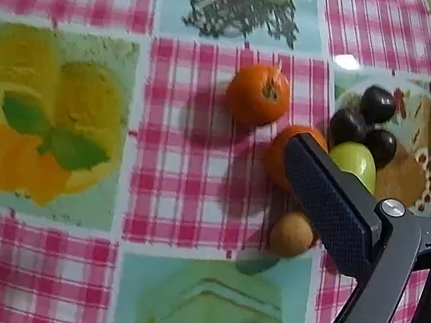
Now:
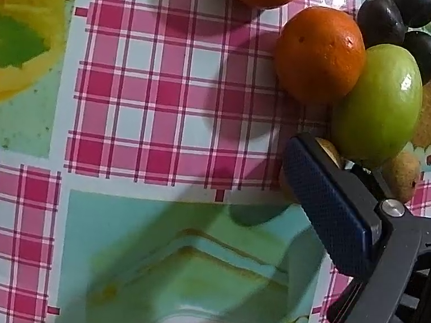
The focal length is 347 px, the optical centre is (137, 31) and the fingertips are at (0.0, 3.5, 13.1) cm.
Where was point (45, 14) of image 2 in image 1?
[105, 133]
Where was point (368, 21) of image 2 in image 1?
[335, 128]
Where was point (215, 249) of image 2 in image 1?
[226, 292]
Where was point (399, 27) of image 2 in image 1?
[361, 129]
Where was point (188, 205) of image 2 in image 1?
[207, 261]
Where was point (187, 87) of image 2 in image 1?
[205, 182]
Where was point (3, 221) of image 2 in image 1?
[73, 276]
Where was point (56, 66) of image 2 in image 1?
[115, 171]
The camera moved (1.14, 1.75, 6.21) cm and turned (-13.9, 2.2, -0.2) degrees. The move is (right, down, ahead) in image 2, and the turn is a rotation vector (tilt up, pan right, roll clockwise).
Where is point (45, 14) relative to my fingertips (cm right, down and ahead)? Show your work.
In image 1: (105, 133)
Lens distortion: small
Corrected for the turn = (105, 133) rotated by (13.9, -2.2, 0.2) degrees = (93, 46)
Shift in x = 93 - 45 = 48 px
Pixels from centre = 93 - 137 = -44 px
Depth = (focal length · move right - pixels from centre · move ahead) / shift = (347 · 1.14 - (-44) · 6.21) / 48 = (395.58 - (-273.24)) / 48 = 668.82 / 48 = 13.9 cm
Right of the camera = (x - centre x) · depth / focal length = (45 - 137) · 13.9 / 347 = -3.7 cm
Down from the camera = (y - centre y) · depth / focal length = (14 - 31) · 13.9 / 347 = -0.7 cm
Offset = (right, down, depth) - fingertips = (-3.7, -0.7, 13.9) - (0.0, 3.5, 13.1) = (-3.7, -4.2, 0.8) cm
Is that point where the fingertips would close? no
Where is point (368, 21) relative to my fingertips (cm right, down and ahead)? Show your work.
In image 1: (335, 128)
Lens distortion: large, but it has little effect on this depth
Corrected for the turn = (335, 128) rotated by (13.9, -2.2, 0.2) degrees = (311, 41)
Shift in x = 311 - 368 = -57 px
Pixels from centre = 311 - 137 = 174 px
Depth = (focal length · move right - pixels from centre · move ahead) / shift = (347 · 1.14 - 174 · 6.21) / (-57) = (395.58 - 1080.54) / (-57) = -684.96 / (-57) = 12.0 cm
Right of the camera ≈ 9.6 cm
Down from the camera ≈ -0.4 cm
Offset = (right, down, depth) - fingertips = (9.6, -0.4, 12.0) - (0.0, 3.5, 13.1) = (9.6, -3.9, -1.1) cm
Is that point where the fingertips would close? no
